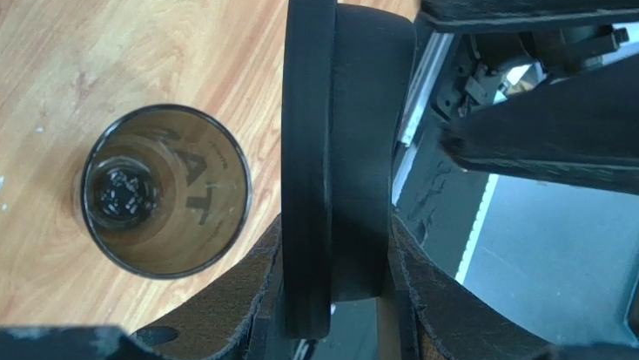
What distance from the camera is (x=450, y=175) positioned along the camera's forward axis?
1.751 ft

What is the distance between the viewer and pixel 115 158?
362 millimetres

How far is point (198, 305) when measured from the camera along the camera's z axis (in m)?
0.09

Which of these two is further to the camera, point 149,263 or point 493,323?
point 149,263

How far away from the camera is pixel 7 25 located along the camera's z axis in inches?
13.11

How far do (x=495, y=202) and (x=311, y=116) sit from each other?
20.01 inches

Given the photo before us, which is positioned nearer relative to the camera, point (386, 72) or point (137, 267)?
point (386, 72)

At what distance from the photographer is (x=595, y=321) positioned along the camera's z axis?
674 mm

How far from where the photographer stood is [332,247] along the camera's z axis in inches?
4.10

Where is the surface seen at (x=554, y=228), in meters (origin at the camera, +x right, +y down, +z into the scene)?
(0.267, 0.055, 0.632)

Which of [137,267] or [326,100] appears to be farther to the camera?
[137,267]

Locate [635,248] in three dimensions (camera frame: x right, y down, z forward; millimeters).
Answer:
(420, 91, 736)

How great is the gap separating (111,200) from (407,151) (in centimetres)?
26.0

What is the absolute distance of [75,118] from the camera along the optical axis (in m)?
0.35

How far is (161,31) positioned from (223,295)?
1.083 ft

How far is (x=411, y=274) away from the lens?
100 mm

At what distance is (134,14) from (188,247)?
165 millimetres

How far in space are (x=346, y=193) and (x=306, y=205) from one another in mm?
11

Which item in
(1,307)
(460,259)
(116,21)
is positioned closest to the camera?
(1,307)

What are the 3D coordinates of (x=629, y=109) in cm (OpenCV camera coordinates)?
(6.8, -1.5, 12.0)

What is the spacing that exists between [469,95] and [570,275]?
0.26m

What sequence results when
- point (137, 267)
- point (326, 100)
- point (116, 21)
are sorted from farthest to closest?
1. point (116, 21)
2. point (137, 267)
3. point (326, 100)

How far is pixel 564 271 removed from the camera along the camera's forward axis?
2.097 feet
